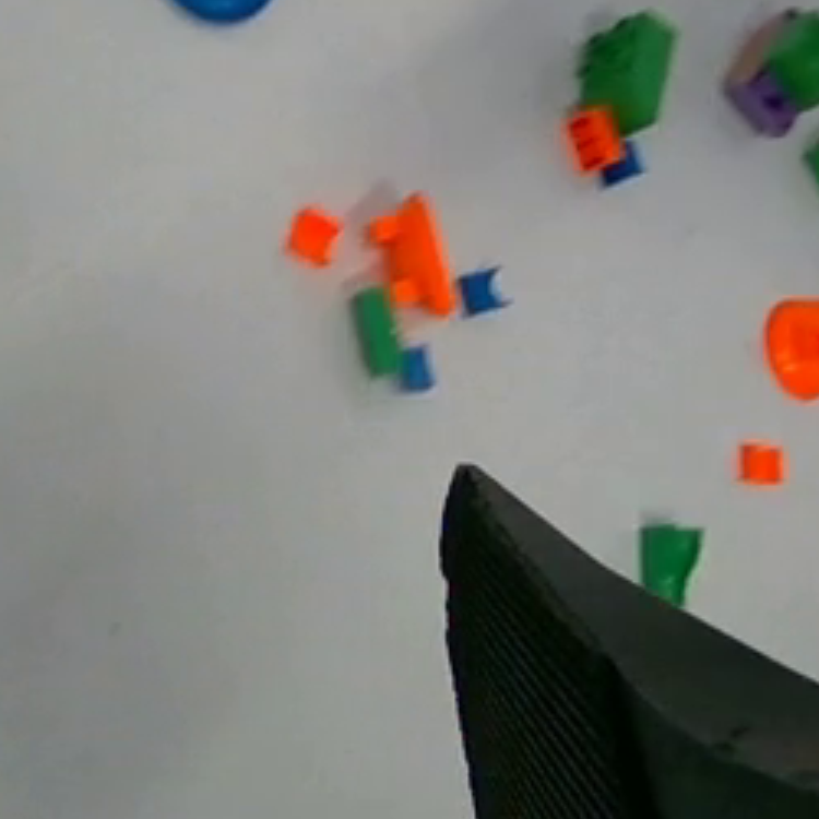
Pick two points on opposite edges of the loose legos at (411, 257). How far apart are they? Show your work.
Real span ~ 3.8 cm
Edge pixels: (395, 212), (430, 310)
Span in the image = sqrt((430 - 395)**2 + (310 - 212)**2) = 104 px
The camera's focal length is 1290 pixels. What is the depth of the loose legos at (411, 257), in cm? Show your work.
Distance from the camera = focal length * real span / span in the image = 1290 * 3.8 / 104 = 47.1 cm
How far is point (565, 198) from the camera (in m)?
0.533
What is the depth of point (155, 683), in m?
0.406
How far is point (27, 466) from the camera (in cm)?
40.1
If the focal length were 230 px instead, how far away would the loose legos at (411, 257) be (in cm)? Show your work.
Distance from the camera = focal length * real span / span in the image = 230 * 3.8 / 104 = 8.4 cm
